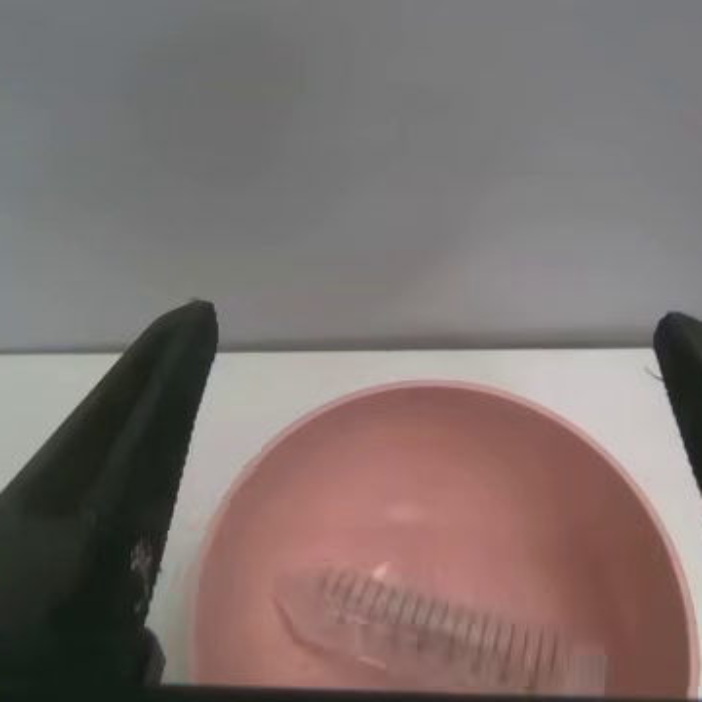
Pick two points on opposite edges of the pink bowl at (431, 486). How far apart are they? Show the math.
Actual size ≈ 14.3 cm
Opposite edges: (211, 530), (667, 542)
Size in pixels = √((667 - 211)² + (542 - 530)²) = 456 px
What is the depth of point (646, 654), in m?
0.20
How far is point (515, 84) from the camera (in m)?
0.20
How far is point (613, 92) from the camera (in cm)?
20.3
